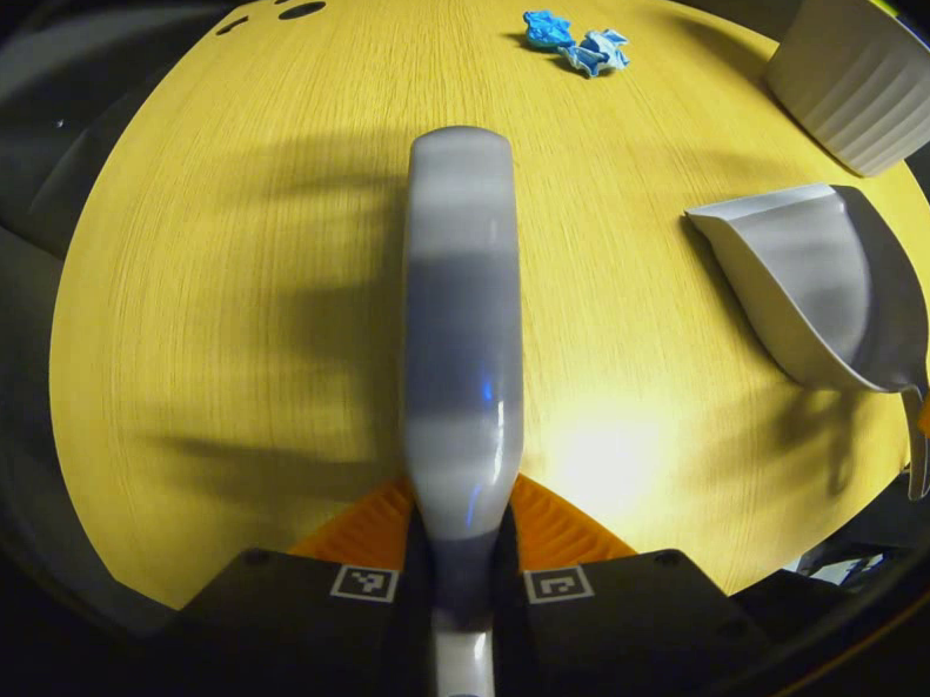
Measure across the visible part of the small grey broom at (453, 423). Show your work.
Real size ≈ 3.3 cm
Edge pixels: (403, 423), (522, 423)
Apparent size = 522 − 403 = 119 px
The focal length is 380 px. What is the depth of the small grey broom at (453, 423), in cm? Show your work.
Depth = focal length × real size / apparent size = 380 × 3.3 / 119 = 10.5 cm
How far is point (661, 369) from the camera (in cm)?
14.9
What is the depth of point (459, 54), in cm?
21.6
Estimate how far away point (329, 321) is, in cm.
15.3
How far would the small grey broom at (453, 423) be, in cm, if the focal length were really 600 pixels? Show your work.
Depth = focal length × real size / apparent size = 600 × 3.3 / 119 = 16.6 cm
